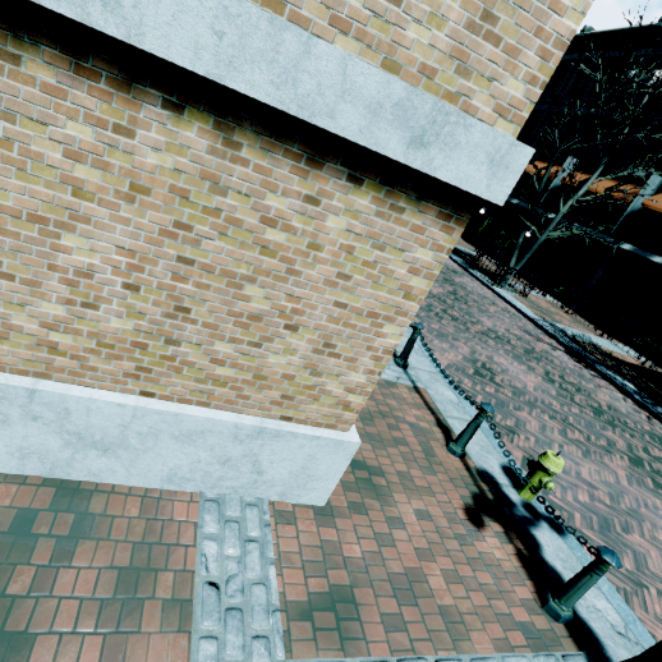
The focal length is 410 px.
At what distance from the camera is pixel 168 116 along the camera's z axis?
216 cm

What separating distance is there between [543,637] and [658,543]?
366 cm

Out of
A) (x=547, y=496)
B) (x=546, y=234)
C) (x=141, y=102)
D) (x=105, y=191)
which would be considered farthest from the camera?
(x=546, y=234)

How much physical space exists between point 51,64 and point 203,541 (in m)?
3.34

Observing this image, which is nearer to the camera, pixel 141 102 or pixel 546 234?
pixel 141 102

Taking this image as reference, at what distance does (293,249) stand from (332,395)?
1376 mm

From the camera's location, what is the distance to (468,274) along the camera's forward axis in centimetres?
1920

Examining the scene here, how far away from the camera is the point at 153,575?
9.65 feet

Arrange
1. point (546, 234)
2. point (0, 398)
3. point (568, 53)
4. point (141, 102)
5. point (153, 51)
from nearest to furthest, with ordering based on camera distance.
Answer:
point (153, 51)
point (141, 102)
point (0, 398)
point (546, 234)
point (568, 53)

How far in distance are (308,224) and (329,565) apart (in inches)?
113

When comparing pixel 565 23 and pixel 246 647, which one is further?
pixel 246 647

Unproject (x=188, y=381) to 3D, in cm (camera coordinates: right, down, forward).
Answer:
(-111, 38, 312)

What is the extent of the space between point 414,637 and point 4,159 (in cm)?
437

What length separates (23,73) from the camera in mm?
1910

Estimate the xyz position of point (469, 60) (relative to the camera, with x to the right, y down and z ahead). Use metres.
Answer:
(0.81, -1.60, 2.39)

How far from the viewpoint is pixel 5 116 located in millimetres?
1984

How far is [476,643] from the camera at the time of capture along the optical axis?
143 inches

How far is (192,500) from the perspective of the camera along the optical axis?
11.7 feet

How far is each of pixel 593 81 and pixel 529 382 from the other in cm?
2317

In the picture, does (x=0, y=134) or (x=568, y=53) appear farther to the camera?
(x=568, y=53)

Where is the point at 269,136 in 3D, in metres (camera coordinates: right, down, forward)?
(-0.37, -1.16, 2.34)

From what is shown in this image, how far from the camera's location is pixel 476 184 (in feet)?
8.88

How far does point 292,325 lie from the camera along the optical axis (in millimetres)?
3070
